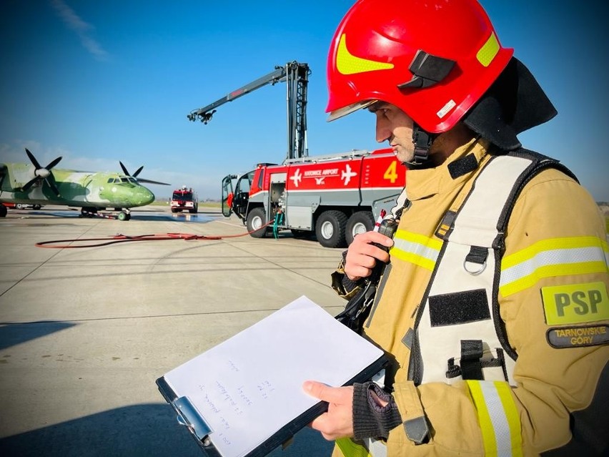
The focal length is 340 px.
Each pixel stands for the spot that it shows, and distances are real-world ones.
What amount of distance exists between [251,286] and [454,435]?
4892mm

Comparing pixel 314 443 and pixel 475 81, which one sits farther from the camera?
pixel 314 443

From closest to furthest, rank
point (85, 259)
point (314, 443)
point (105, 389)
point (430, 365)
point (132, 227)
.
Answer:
point (430, 365)
point (314, 443)
point (105, 389)
point (85, 259)
point (132, 227)

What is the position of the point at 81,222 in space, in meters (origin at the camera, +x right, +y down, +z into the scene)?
(-11.83, -0.34, 17.89)

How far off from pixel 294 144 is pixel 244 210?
4.00m

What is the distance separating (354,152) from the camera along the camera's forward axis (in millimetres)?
9227

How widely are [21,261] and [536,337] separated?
28.4 feet

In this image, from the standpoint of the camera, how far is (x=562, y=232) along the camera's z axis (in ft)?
2.48

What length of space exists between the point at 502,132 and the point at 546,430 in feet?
2.52

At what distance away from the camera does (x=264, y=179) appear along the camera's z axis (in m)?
12.2

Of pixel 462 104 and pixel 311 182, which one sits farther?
pixel 311 182

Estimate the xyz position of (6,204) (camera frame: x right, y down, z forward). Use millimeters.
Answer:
(-27305, -2158, 30812)

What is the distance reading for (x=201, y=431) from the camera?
0.85 metres

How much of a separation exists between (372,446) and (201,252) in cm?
794

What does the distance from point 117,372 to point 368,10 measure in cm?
301

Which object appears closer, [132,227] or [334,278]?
[334,278]

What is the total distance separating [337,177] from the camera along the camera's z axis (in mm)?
9617

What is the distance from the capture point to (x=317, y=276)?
249 inches

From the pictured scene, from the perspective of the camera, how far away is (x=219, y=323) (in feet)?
12.4

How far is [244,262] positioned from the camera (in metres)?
7.42

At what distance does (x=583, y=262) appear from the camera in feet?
2.42

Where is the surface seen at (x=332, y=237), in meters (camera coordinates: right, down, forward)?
(0.82, 0.28, 10.00)

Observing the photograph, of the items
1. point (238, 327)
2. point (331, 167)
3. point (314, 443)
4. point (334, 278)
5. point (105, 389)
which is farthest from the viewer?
point (331, 167)
